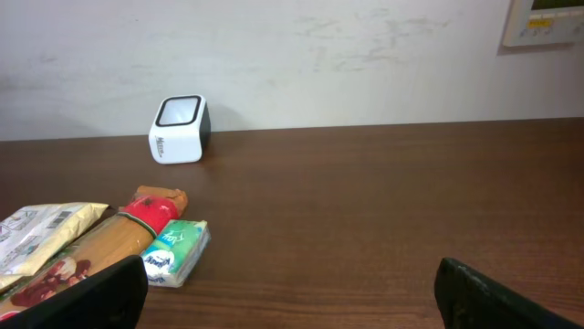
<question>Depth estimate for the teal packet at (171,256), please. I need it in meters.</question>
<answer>0.299</answer>
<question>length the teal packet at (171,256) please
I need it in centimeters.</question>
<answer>7.5</answer>
